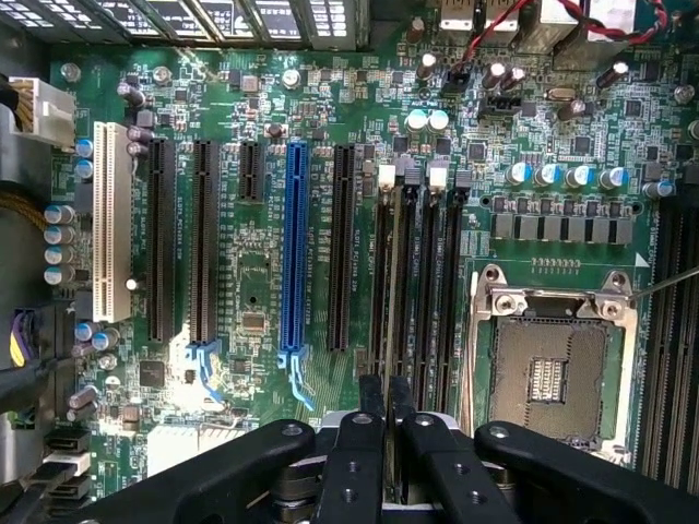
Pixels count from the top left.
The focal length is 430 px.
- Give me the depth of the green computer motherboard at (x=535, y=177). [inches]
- about 7.3 inches
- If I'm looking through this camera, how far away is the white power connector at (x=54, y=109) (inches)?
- about 6.9 inches
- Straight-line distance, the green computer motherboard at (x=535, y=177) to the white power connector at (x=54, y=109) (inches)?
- about 8.0 inches
